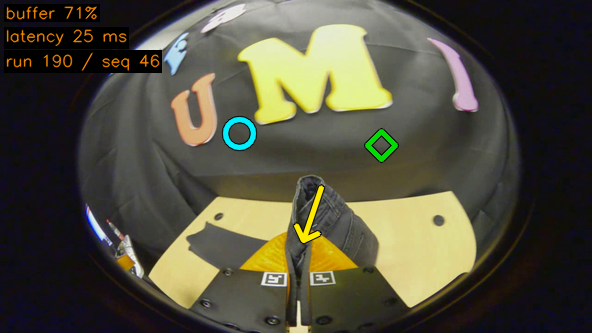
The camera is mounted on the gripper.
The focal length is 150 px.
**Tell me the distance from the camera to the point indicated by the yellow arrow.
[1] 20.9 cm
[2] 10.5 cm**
[2] 10.5 cm

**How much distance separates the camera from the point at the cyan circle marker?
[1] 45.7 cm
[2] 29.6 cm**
[1] 45.7 cm

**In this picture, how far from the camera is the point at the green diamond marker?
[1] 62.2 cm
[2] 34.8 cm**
[2] 34.8 cm

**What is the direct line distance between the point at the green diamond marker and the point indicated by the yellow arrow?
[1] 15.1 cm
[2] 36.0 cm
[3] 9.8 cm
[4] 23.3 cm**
[2] 36.0 cm

